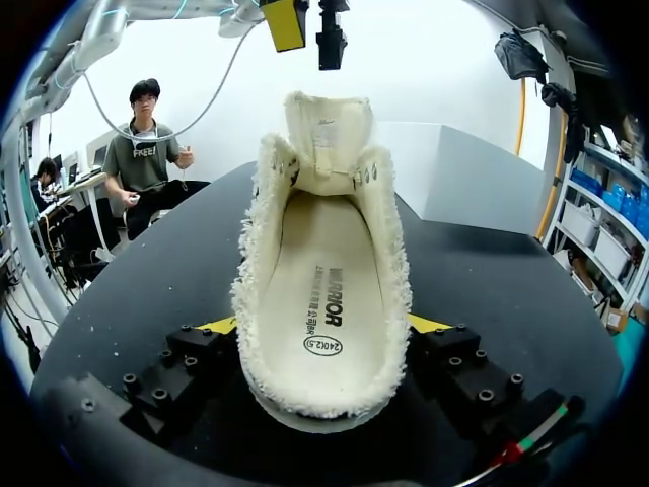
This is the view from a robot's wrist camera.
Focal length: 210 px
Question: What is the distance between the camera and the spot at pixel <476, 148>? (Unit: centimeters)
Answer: Estimated at 22.7 cm.

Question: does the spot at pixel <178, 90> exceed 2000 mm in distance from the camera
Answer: no

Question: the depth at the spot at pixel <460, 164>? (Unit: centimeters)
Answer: Somewhere near 24.3 cm.

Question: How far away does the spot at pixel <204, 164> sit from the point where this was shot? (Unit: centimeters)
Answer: Close to 143.1 cm.

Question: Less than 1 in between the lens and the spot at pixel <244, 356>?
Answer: no

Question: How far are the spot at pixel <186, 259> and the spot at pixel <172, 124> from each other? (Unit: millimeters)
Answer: Looks like 1798 mm.

